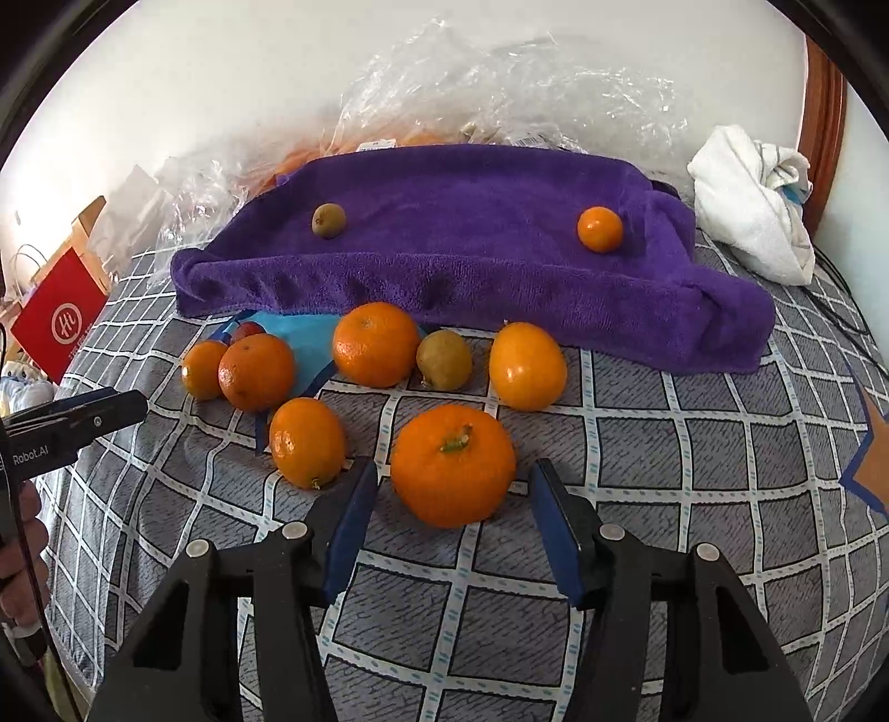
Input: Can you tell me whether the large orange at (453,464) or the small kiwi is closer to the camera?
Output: the large orange
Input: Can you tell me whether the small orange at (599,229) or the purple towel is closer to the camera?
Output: the small orange
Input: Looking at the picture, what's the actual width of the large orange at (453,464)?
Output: 4.0 cm
